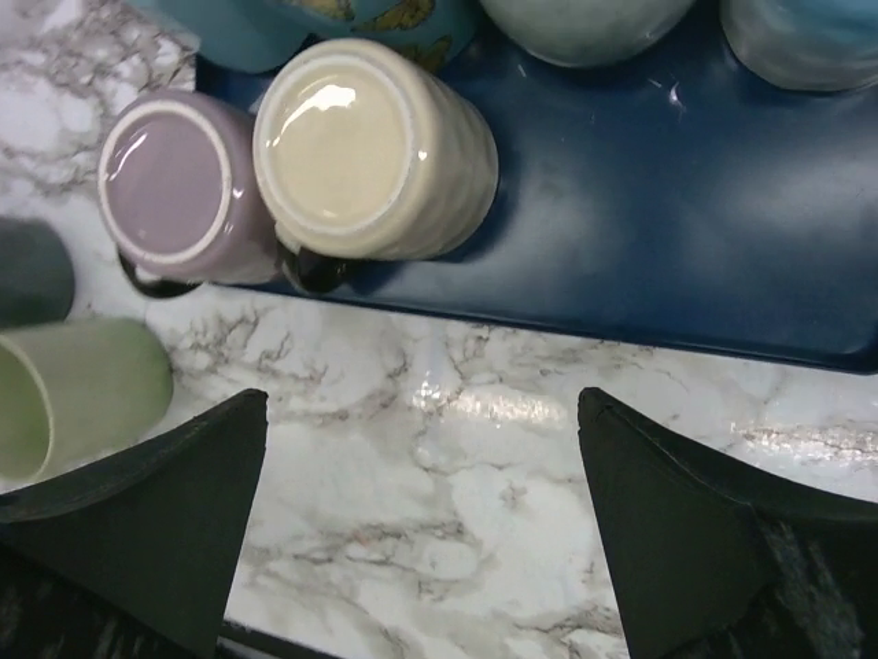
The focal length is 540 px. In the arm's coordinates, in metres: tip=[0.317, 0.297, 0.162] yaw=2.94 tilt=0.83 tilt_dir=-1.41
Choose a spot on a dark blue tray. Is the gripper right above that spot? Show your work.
Dark blue tray: pixel (687, 205)
Spot straight below the gripper: (528, 340)
Offset right in the image ≈ 0.074 m
Offset up in the image ≈ 0.066 m
Image right, in the arm's axes = (cos(yaw), sin(yaw)) = (cos(2.94), sin(2.94)) = (-0.980, 0.200)
Image up, in the arm's axes = (-sin(yaw), cos(yaw)) = (-0.200, -0.980)
Move = offset right * image right + offset up * image up = 0.074 * (-0.980, 0.200) + 0.066 * (-0.200, -0.980) = (-0.086, -0.050) m
Target = tip + move = (0.317, 0.297) + (-0.086, -0.050) = (0.231, 0.247) m
Distance to move = sqrt((-0.086)^2 + (-0.050)^2) = 0.099 m
Lined up (within 0.02 m)? 0.099 >= 0.02, so no
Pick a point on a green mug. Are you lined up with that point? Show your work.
Green mug: pixel (87, 385)
Spot straight below the gripper: (528, 340)
Offset right in the image ≈ -0.240 m
Offset up in the image ≈ -0.026 m
Image right, in the arm's axes = (cos(yaw), sin(yaw)) = (cos(2.94), sin(2.94)) = (-0.980, 0.200)
Image up, in the arm's axes = (-sin(yaw), cos(yaw)) = (-0.200, -0.980)
Move = offset right * image right + offset up * image up = -0.240 * (-0.980, 0.200) + (-0.026) * (-0.200, -0.980) = (0.240, -0.023) m
Target = tip + move = (0.317, 0.297) + (0.240, -0.023) = (0.557, 0.274) m
Distance to move = sqrt(0.240^2 + (-0.023)^2) = 0.241 m
Lined up (within 0.02 m)? 0.241 >= 0.02, so no
